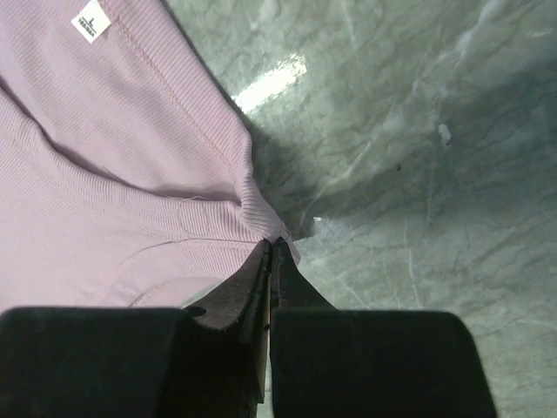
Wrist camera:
(1) What depth would a depth sensor at the camera report for the spot at (544, 401)?
Solution: 17 centimeters
(2) For this image, determine the depth of the spot at (480, 174).
Solution: 13 centimeters
(3) ok so the spot at (30, 131) and the spot at (341, 240), which one is further away from the camera in this shot
Solution: the spot at (30, 131)
(4) i need the depth for the spot at (112, 182)
Solution: 19 centimeters
(5) Distance of the spot at (544, 401) relative to the spot at (112, 182)?
Solution: 25 centimeters
